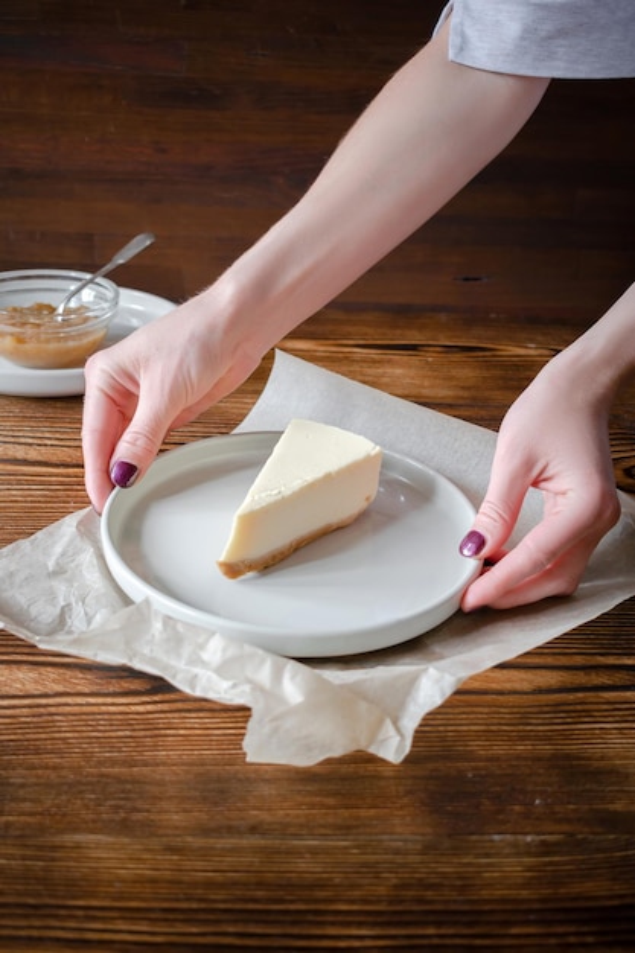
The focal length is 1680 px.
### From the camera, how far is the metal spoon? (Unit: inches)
47.1

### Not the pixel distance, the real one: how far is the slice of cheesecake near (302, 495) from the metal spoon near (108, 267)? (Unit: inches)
14.2

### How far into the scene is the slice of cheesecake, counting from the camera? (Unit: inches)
35.6

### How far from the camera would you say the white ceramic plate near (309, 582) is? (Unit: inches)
34.5

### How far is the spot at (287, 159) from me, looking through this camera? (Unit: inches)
66.4

